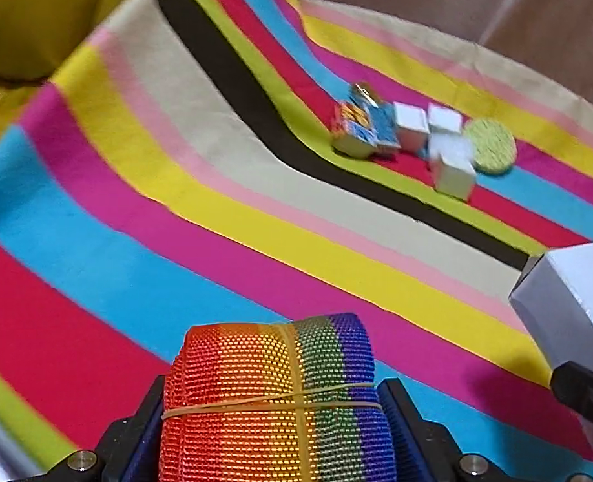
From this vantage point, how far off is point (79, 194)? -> 27.0 centimetres
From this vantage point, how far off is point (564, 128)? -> 45.8 centimetres
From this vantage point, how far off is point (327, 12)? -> 53.6 centimetres
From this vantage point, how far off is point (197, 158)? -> 33.5 centimetres
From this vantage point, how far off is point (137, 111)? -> 30.7 centimetres
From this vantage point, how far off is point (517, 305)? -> 16.9 centimetres
